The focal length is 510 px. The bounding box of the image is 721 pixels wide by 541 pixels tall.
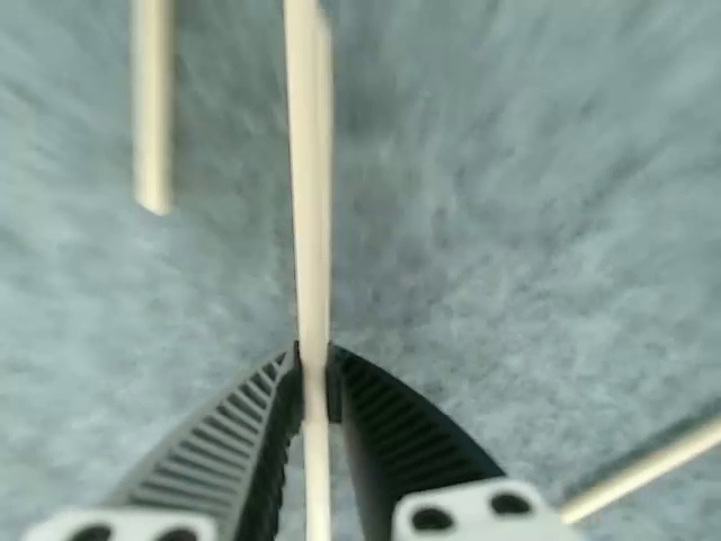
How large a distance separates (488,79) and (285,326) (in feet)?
0.274

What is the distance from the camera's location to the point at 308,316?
0.404ft

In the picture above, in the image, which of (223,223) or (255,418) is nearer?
(255,418)

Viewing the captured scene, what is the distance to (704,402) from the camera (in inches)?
5.96

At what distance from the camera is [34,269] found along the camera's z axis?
14.1 cm

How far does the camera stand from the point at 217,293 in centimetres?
14.2

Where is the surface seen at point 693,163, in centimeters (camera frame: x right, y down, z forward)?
(8.3, -2.6, 12.5)

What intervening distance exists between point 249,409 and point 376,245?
0.056 meters

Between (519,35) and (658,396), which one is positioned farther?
(658,396)

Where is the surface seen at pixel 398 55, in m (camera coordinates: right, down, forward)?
(0.010, -0.050, 0.118)

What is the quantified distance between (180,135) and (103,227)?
0.034 metres

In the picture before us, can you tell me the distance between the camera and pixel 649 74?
0.384ft

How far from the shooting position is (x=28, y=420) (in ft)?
0.529

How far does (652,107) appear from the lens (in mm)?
120

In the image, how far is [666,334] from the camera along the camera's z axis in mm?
143

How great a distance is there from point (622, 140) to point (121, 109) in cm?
12.2
